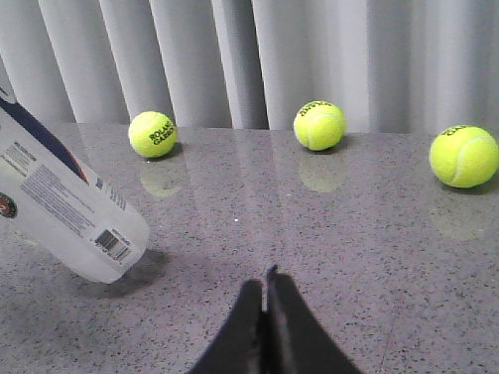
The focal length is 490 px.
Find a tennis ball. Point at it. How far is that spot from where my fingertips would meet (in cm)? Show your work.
Where the fingertips would meet: pixel (271, 314), depth ≈ 11.7 cm
Tennis ball: pixel (153, 131), depth ≈ 69.2 cm
Ahead = object depth - fingertip depth = 69.2 - 11.7 = 57.5 cm
Right of the fingertips ≈ -15.2 cm
Down from the fingertips ≈ -10.1 cm
Straight-line distance = √(ahead² + right² + down²) = √(57.5² + (-15.2)² + (-10.1)²) = 60.3 cm
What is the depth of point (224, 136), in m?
0.770
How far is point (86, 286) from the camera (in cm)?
46.1
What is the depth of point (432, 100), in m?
0.685
